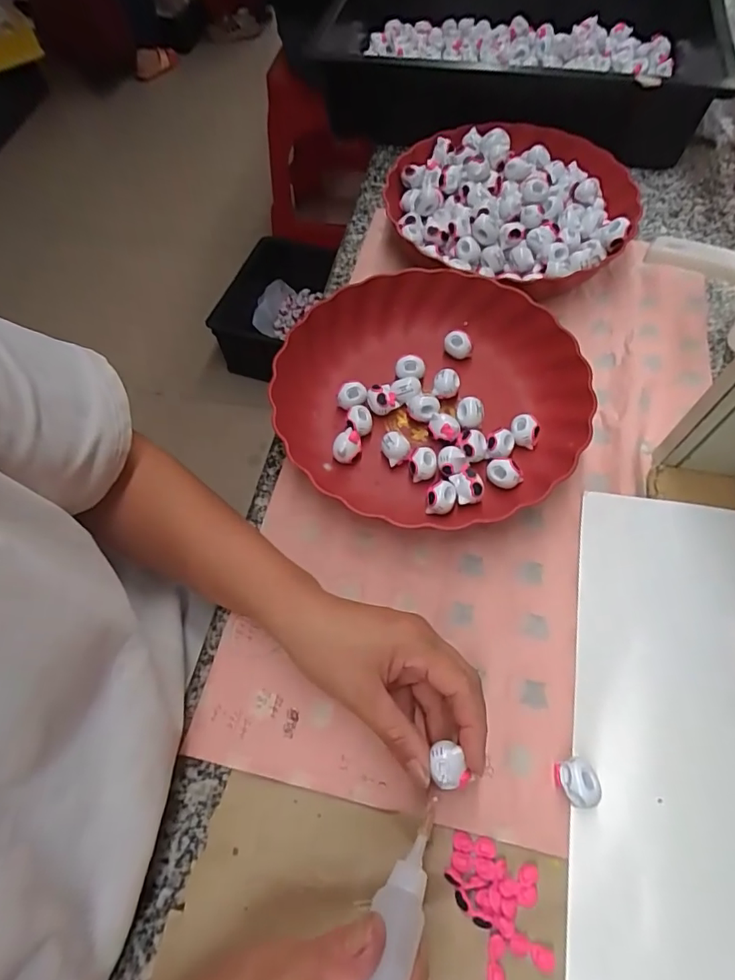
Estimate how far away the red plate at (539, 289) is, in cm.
51.9
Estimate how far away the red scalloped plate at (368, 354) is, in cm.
42.2
